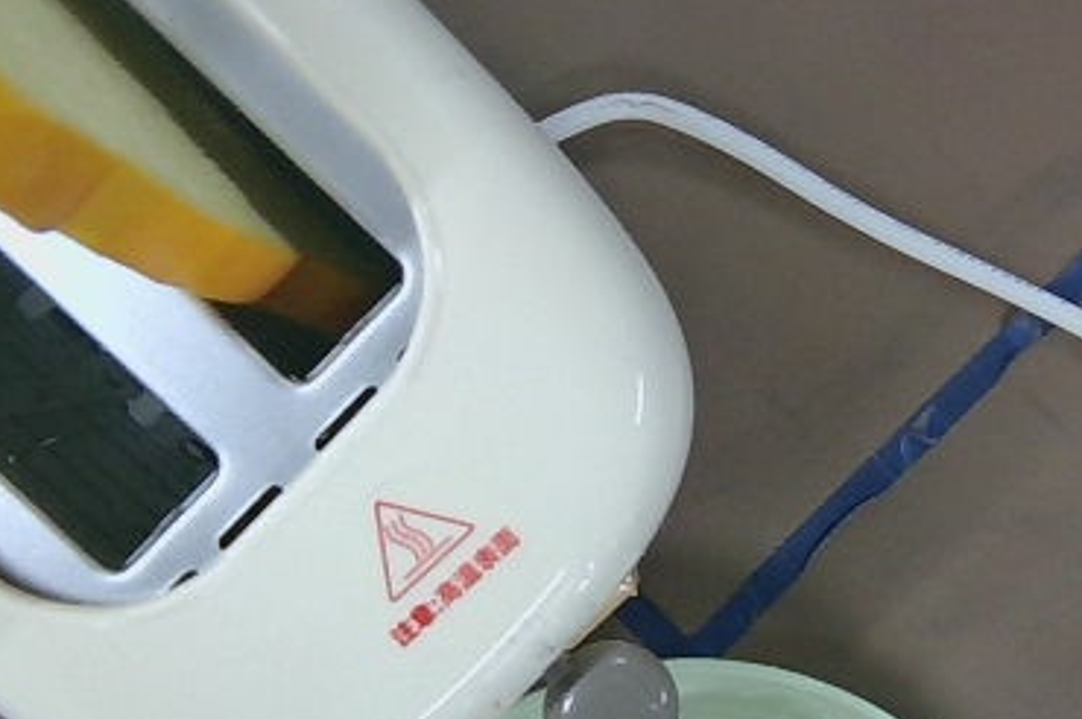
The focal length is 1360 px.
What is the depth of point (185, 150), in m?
0.207
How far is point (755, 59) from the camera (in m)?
0.363
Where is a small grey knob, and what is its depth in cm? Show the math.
Position in the image: (612, 700)
Edge pixels: (545, 710), (676, 710)
Span in pixels = 676 − 545 = 131 px
Real span ≈ 2.3 cm
Distance from the camera = focal length × real span ÷ span in pixels = 1360 × 2.3 ÷ 131 = 23.9 cm
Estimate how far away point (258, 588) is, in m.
0.210
